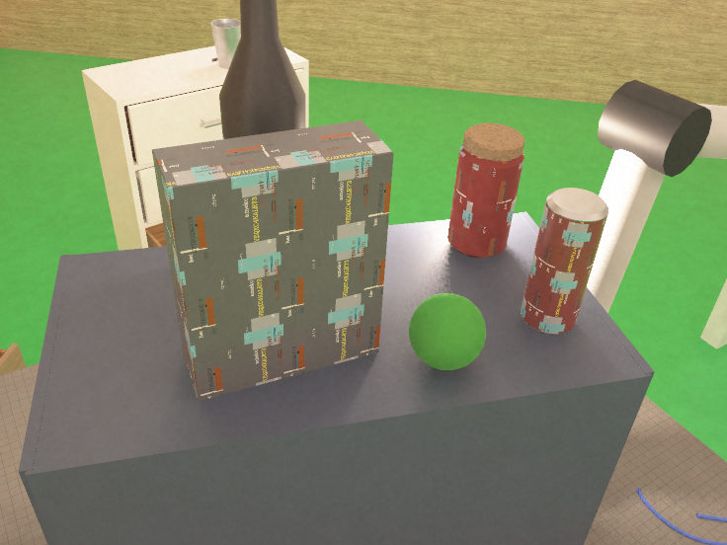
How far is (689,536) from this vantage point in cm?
99.7

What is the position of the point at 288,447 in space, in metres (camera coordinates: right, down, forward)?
(-0.060, 0.141, 0.551)

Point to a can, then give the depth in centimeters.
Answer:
(563, 259), 59.2 centimeters

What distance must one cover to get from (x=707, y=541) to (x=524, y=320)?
59.3 cm

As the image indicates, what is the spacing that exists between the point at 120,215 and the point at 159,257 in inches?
49.31

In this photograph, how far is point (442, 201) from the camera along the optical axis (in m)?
2.948

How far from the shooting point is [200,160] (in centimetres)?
47.5

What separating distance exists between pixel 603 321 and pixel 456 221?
0.591 feet

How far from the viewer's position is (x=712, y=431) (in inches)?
77.43

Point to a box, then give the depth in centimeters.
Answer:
(276, 251), 50.7 centimeters

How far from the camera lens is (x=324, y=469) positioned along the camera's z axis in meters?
0.578

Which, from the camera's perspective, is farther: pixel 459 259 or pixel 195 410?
pixel 459 259

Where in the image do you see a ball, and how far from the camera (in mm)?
(447, 332), 562 mm

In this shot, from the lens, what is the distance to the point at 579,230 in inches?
22.56

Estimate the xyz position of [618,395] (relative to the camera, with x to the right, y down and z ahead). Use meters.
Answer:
(0.230, 0.111, 0.615)

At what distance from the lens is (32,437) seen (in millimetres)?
526

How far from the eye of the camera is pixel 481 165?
67.6 cm

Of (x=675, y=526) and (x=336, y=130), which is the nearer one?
(x=336, y=130)

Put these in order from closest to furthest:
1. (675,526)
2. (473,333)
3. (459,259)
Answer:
(473,333) → (459,259) → (675,526)

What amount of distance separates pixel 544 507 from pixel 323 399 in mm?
289
